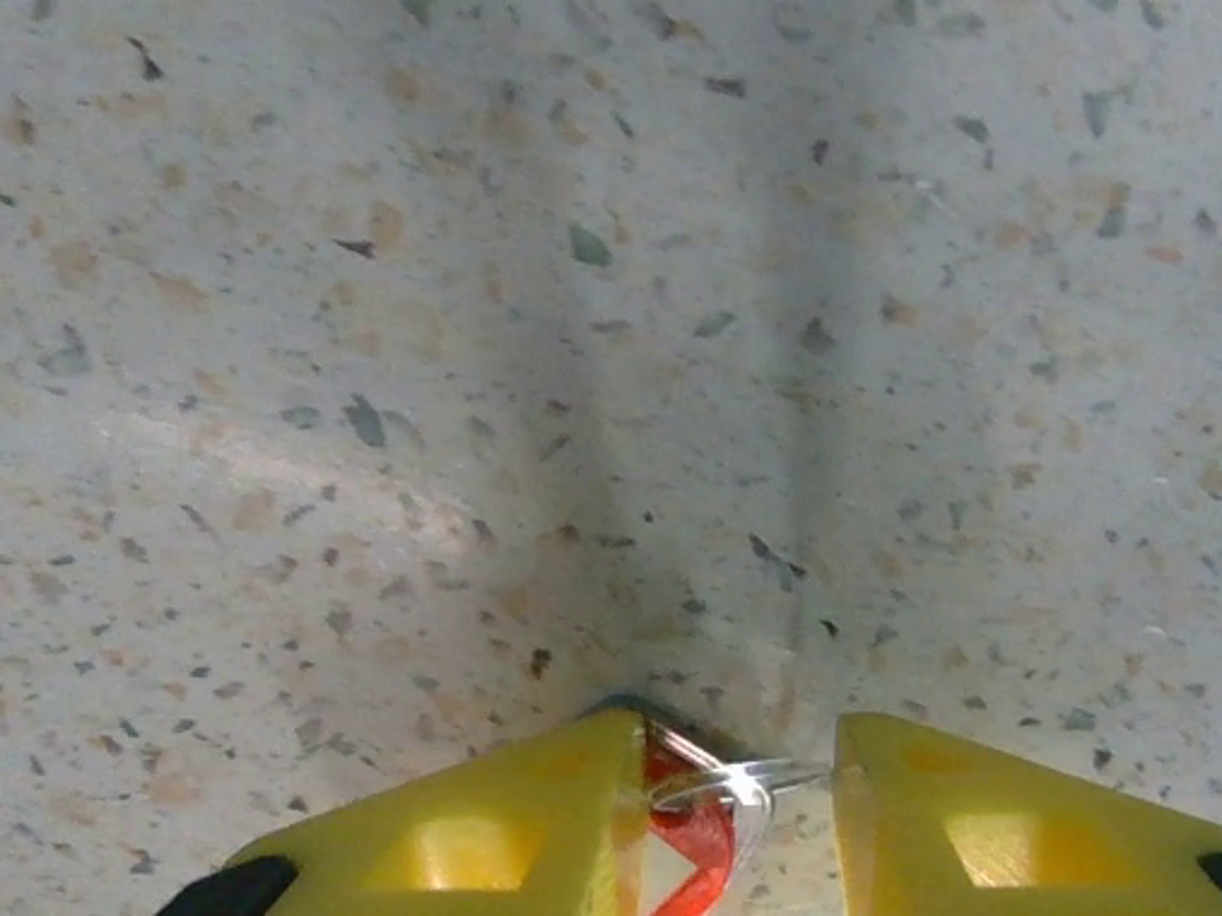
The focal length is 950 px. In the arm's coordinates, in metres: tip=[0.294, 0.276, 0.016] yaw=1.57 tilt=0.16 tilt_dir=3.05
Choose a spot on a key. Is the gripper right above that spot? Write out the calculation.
Key: pixel (688, 871)
Going straight down, the gripper lands at: (739, 729)
Offset right in the picture ≈ -0.006 m
Offset up in the picture ≈ -0.019 m
Picture right, in the arm's axes = (cos(yaw), sin(yaw)) = (cos(1.57), sin(1.57)) = (0.001, 1.000)
Picture up, in the arm's axes = (-sin(yaw), cos(yaw)) = (-1.000, 0.001)
Move = offset right * picture right + offset up * picture up = -0.006 * (0.001, 1.000) + (-0.019) * (-1.000, 0.001) = (0.019, -0.006) m
Goal = tip + move = (0.294, 0.276) + (0.019, -0.006) = (0.313, 0.270) m
Length of the move = sqrt(0.019^2 + (-0.006)^2) = 0.01992 m
Lined up (within 0.02 m)? 0.01992 < 0.02, so yes
